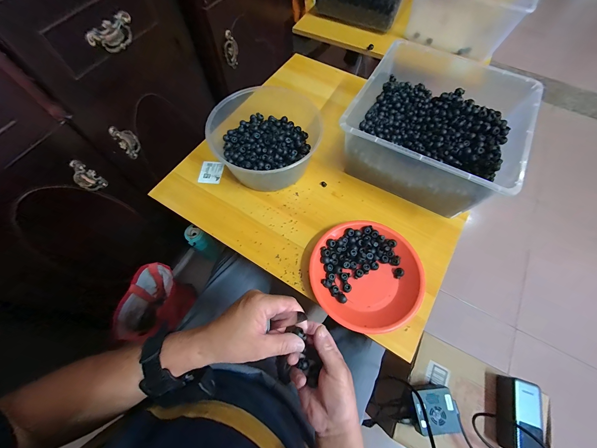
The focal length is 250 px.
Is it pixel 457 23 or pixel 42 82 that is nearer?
pixel 42 82

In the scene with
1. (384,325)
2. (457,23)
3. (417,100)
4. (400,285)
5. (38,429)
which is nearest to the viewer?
(38,429)

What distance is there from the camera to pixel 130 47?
478 millimetres

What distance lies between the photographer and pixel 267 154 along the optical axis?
20.72 inches

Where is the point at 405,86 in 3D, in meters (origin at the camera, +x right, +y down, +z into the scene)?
(0.243, -0.310, 0.572)

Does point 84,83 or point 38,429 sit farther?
point 84,83

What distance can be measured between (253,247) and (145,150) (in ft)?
1.369

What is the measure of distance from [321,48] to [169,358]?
1.619 metres

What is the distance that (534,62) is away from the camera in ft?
5.199

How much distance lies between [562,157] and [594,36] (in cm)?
95.8

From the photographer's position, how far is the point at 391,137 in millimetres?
570

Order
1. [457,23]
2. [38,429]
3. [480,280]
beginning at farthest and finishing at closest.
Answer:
[480,280] → [457,23] → [38,429]

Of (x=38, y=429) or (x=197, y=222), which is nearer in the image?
(x=38, y=429)

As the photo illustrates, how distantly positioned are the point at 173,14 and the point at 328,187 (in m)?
0.472

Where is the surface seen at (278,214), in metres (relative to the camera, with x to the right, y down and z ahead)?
(-0.042, -0.019, 0.524)

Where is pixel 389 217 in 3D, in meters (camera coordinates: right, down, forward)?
(0.187, -0.014, 0.521)

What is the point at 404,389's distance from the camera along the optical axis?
0.544m

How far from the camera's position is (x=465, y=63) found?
2.373ft

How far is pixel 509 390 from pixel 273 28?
104.6 cm

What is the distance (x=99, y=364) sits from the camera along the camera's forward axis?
0.307m

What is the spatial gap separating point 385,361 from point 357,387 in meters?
0.223

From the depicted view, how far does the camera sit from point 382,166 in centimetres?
49.7

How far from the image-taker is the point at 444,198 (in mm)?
468
